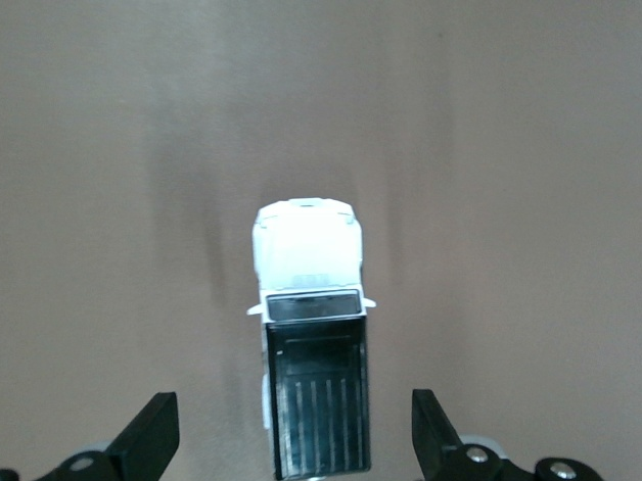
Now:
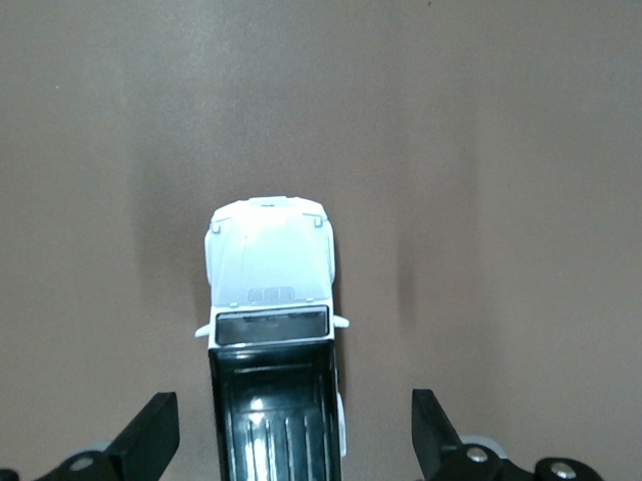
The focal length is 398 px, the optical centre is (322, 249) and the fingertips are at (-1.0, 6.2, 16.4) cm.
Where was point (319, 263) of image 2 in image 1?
[350, 255]
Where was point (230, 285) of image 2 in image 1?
[277, 272]
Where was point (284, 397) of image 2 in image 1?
[325, 362]
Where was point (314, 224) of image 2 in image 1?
[346, 221]
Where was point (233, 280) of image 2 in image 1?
[280, 268]
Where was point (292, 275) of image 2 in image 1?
[328, 264]
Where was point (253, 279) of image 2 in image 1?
[296, 267]
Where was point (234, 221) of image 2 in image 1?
[280, 218]
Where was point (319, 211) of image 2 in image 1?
[349, 211]
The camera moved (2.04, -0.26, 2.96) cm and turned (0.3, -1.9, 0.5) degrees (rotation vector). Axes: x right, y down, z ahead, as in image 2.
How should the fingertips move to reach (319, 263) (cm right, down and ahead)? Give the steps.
Same point in image 1: (350, 255)
Lens distortion: small
Corrected for the turn = (350, 255) rotated by (-0.3, 1.9, -0.5) degrees = (363, 257)
Parallax in x = 363 - 319 = 44 px
Pixels from centre = 363 - 322 = 41 px
Depth = (focal length * move right - pixels from centre * move ahead) / parallax = (398 * 2.04 - 41 * 2.96) / 44 = (811.92 - 121.36) / 44 = 690.56 / 44 = 15.7 cm
Right of the camera = (x - centre x) * depth / focal length = (319 - 322) * 15.7 / 398 = -0.1 cm
Down from the camera = (y - centre y) * depth / focal length = (263 - 249) * 15.7 / 398 = 0.6 cm
Offset = (right, down, depth) - fingertips = (-0.1, 0.6, 15.7) - (-1.0, 6.2, 16.4) = (0.9, -5.6, -0.7) cm
Would closing now pinch that exact spot? no
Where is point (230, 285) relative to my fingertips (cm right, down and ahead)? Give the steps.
Same point in image 1: (277, 272)
Lens distortion: small
Corrected for the turn = (277, 272) rotated by (-0.3, 1.9, -0.5) degrees = (291, 274)
Parallax in x = 291 - 230 = 61 px
Pixels from centre = 291 - 322 = -31 px
Depth = (focal length * move right - pixels from centre * move ahead) / parallax = (398 * 2.04 - (-31) * 2.96) / 61 = (811.92 - (-91.76)) / 61 = 903.68 / 61 = 14.8 cm
Right of the camera = (x - centre x) * depth / focal length = (230 - 322) * 14.8 / 398 = -3.4 cm
Down from the camera = (y - centre y) * depth / focal length = (285 - 249) * 14.8 / 398 = 1.3 cm
Offset = (right, down, depth) - fingertips = (-3.4, 1.3, 14.8) - (-1.0, 6.2, 16.4) = (-2.4, -4.9, -1.6) cm
Would closing now pinch that exact spot? no
